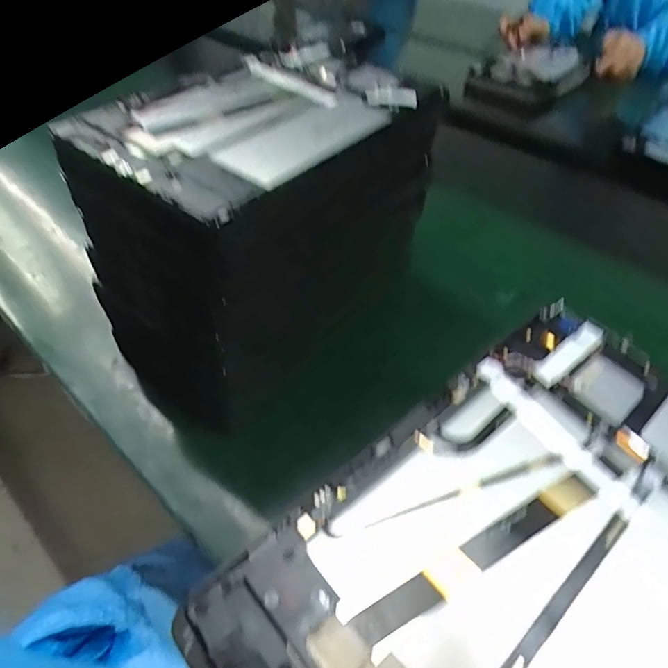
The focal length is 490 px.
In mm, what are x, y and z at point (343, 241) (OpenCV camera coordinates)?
(7, -73, 384)

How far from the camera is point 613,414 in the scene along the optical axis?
229 mm

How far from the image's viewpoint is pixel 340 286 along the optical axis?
0.43 meters

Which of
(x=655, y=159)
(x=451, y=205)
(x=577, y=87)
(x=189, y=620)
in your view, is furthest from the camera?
(x=577, y=87)

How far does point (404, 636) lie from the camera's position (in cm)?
16.5

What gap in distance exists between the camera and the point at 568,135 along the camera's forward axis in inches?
39.88

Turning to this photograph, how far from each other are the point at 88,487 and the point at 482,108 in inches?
57.47

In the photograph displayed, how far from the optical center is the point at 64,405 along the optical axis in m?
1.27

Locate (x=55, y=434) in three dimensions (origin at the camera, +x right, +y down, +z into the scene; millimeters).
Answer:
(-774, 279, 1352)

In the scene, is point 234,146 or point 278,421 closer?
point 234,146

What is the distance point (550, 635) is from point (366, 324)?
1.188 ft

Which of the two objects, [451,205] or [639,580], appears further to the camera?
[451,205]

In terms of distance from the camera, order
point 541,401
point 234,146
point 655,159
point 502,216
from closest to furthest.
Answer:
1. point 541,401
2. point 234,146
3. point 502,216
4. point 655,159

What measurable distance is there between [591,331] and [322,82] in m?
0.26

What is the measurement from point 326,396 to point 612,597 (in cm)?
39.8

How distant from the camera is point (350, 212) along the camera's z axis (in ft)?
1.20

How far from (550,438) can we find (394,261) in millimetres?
275

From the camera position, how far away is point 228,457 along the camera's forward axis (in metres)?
0.54

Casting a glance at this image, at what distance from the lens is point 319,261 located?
0.38 meters

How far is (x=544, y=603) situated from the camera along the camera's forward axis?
6.94 inches

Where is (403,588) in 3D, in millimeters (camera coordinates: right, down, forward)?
(25, 91, 175)

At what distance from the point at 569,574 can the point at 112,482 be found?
1513mm

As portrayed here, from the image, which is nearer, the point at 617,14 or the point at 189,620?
the point at 189,620
